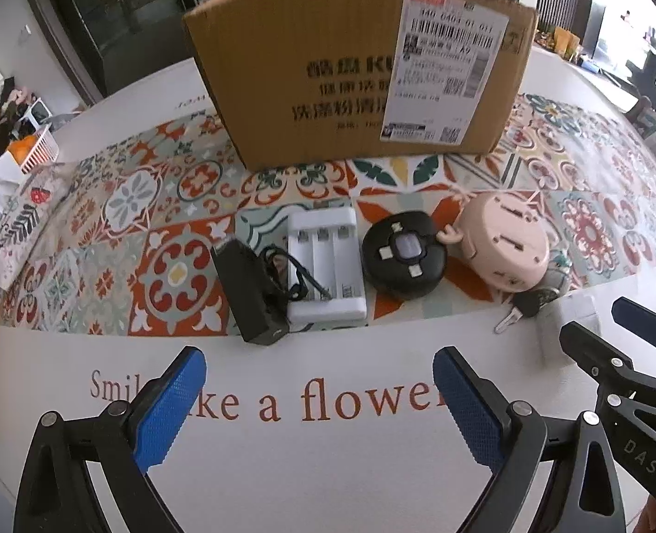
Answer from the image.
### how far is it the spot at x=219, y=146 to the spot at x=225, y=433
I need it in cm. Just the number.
26

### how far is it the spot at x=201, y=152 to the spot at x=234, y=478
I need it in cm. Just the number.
30

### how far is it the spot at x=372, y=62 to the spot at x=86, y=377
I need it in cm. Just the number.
33

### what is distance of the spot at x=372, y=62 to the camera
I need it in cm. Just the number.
15

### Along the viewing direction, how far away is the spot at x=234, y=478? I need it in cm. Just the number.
13

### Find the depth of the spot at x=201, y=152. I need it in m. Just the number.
0.26

